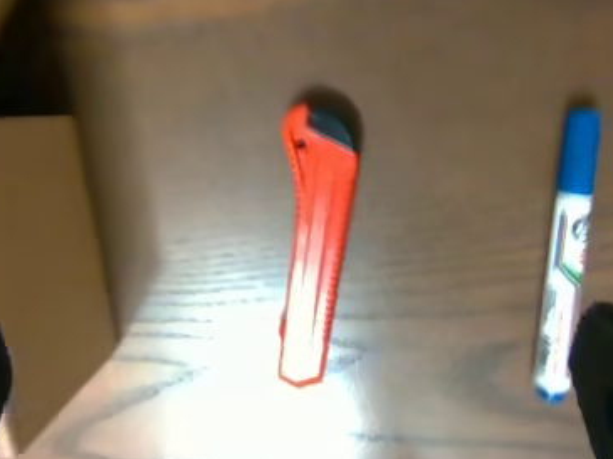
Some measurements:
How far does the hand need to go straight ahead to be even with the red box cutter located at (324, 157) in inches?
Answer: About 6.4 inches along the axis.
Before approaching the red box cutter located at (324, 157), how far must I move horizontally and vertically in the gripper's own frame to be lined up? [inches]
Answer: Go 1.0 inches to the right and 1.3 inches down.
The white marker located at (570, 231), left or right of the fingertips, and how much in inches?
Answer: About 5.3 inches to the right.
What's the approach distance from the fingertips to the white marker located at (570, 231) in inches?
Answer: 5.4 inches from the fingertips.
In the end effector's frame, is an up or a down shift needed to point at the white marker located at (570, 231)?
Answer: For pointing at the white marker located at (570, 231), the required vertical shift in the gripper's own frame is down.
